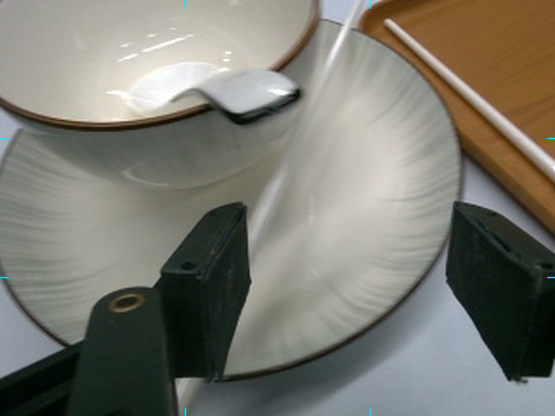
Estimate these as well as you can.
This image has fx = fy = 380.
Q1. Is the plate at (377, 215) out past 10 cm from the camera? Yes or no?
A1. Yes.

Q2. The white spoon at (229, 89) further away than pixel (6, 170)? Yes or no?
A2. No.

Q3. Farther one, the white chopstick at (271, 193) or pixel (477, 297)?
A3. The white chopstick at (271, 193).

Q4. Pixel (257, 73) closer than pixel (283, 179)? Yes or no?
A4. Yes.

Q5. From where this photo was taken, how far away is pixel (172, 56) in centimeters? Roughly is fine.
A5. About 18 cm.

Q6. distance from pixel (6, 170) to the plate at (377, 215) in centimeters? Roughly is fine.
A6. About 15 cm.

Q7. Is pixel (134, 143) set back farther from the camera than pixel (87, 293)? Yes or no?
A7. No.

